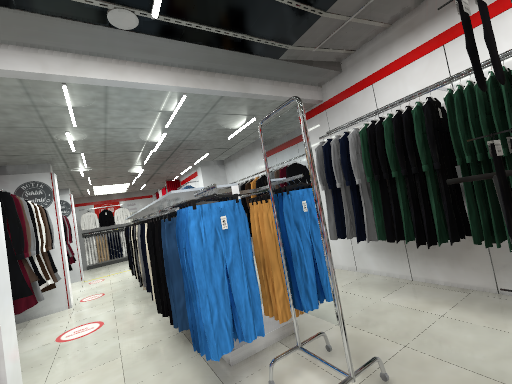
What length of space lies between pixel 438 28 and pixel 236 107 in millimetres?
2274

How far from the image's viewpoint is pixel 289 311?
6.535 feet

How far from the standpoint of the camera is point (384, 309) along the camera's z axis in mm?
2364

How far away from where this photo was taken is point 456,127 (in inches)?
80.37

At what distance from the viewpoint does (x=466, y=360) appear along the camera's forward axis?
5.112 ft

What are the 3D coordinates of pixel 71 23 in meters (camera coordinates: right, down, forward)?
(-1.345, -1.228, 1.856)

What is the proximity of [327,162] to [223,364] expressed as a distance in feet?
7.63

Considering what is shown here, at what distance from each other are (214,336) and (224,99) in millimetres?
2552

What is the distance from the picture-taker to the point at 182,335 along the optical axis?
100.71 inches

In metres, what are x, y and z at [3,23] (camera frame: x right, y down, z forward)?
(-1.744, -1.164, 1.757)

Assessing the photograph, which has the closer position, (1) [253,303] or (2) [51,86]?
(1) [253,303]

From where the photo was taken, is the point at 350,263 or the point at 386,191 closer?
the point at 386,191

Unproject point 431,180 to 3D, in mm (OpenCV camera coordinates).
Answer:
(1537, -101, 2229)

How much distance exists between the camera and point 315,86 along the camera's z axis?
3.65m

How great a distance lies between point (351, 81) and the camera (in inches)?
128.69

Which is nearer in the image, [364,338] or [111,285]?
[364,338]

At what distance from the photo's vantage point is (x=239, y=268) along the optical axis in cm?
170.8

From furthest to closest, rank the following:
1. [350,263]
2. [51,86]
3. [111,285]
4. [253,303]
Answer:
[111,285] > [350,263] > [51,86] > [253,303]

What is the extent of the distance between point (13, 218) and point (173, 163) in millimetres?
3749

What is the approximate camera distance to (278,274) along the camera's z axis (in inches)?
77.87

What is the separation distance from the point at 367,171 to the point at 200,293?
79.09 inches

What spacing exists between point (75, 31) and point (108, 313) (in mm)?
3506

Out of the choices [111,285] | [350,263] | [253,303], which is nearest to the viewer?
[253,303]
